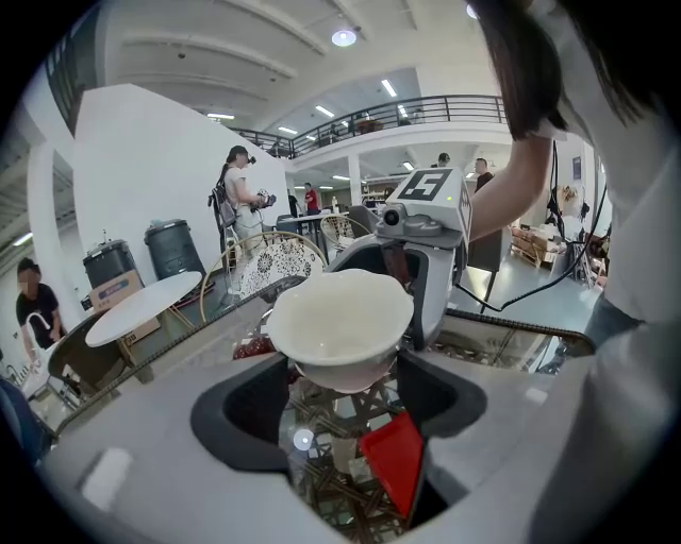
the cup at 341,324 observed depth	0.1 meters.
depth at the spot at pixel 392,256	0.2 meters.
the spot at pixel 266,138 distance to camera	4.0 meters.
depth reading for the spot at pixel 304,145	4.6 meters.
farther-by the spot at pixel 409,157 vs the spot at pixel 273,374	3.9 meters.
